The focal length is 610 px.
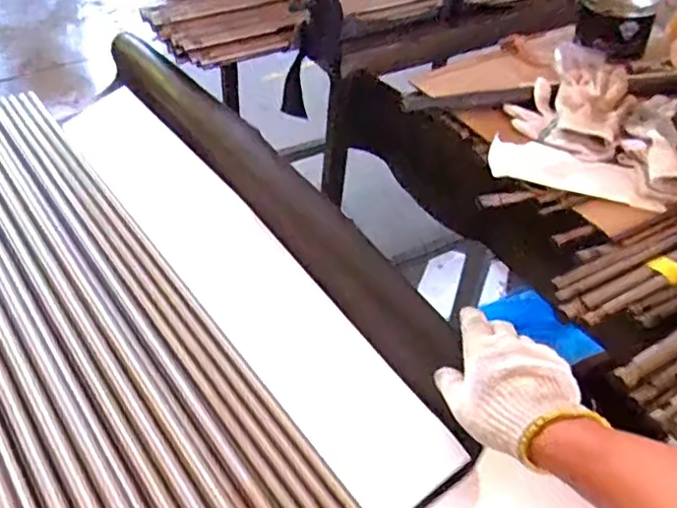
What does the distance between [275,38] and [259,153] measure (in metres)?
0.28

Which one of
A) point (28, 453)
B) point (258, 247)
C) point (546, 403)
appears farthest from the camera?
point (258, 247)

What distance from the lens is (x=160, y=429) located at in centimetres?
64.1

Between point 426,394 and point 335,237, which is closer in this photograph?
point 426,394

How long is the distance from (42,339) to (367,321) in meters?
0.38

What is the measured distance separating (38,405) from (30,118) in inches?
23.22

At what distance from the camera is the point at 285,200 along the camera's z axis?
821 mm

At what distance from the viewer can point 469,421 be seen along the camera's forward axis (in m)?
0.54

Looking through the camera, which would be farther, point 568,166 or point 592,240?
point 568,166

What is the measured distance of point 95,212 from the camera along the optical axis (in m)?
0.88

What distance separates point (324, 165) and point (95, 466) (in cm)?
80.3

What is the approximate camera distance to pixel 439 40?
117.0 cm

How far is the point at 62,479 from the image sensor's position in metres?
0.58

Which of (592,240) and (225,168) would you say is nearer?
(592,240)

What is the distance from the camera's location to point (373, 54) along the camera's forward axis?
1.19 meters

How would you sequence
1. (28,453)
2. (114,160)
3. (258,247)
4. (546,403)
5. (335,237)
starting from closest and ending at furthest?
(546,403) → (28,453) → (335,237) → (258,247) → (114,160)

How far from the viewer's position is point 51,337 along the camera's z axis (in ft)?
2.30

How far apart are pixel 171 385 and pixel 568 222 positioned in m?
0.53

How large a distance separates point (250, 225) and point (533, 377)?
486mm

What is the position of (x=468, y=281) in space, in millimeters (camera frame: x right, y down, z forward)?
(252, 52, 1179)

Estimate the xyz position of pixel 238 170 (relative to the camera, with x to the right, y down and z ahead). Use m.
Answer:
(-0.145, -0.121, 0.887)

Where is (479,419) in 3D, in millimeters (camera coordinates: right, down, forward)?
(121, 143, 524)

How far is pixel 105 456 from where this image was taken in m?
0.61
